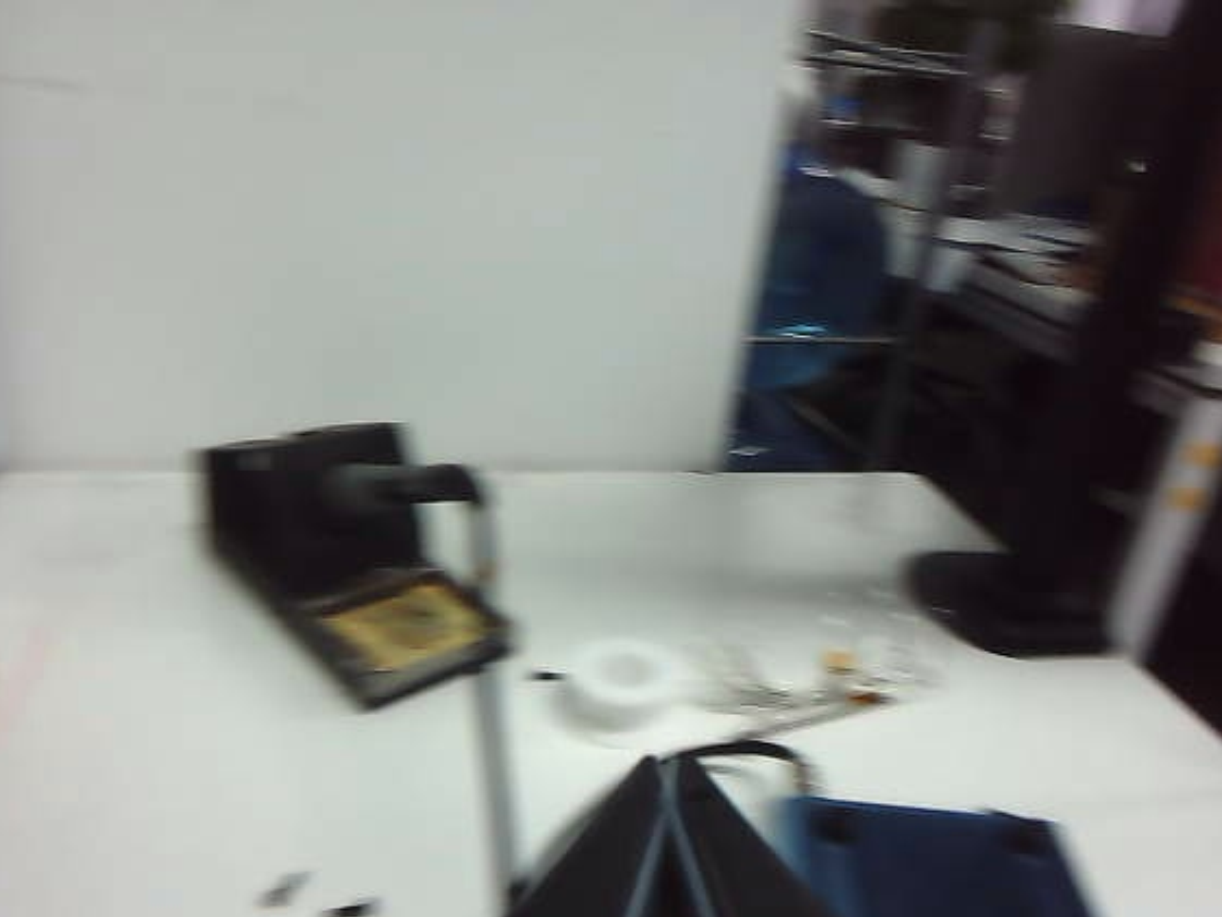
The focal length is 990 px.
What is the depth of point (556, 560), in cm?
52.8
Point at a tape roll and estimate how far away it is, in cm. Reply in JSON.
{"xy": [624, 680], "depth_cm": 40.7}
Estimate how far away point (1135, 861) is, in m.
0.363
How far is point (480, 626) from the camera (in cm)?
43.3
